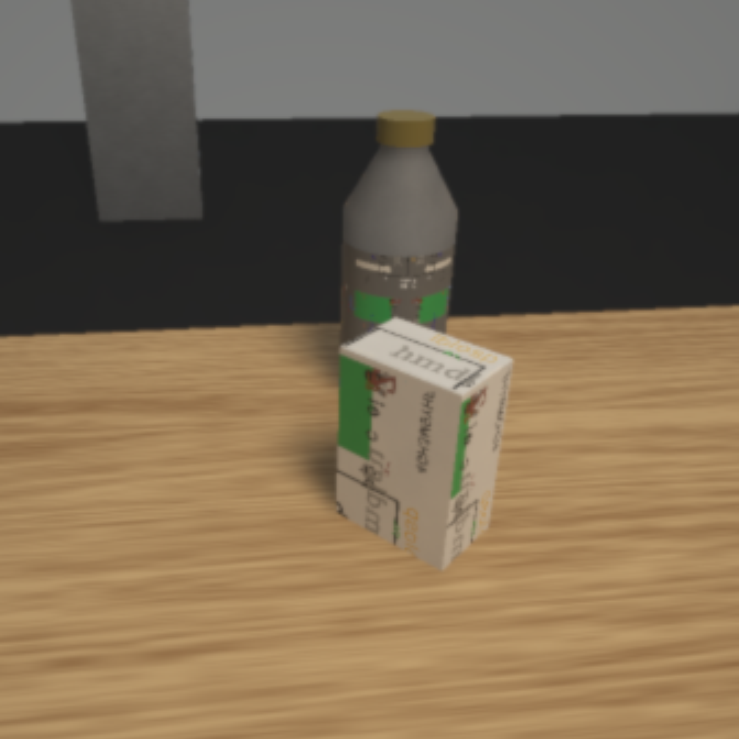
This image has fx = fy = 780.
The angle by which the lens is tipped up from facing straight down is 61 deg.
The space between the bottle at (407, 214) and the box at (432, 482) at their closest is 6.3 centimeters.
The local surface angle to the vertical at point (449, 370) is 90 deg.
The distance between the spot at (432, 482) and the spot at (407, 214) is 15.0 centimeters.
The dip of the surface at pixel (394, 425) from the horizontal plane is 90 deg.
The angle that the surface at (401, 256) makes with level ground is 90 deg.
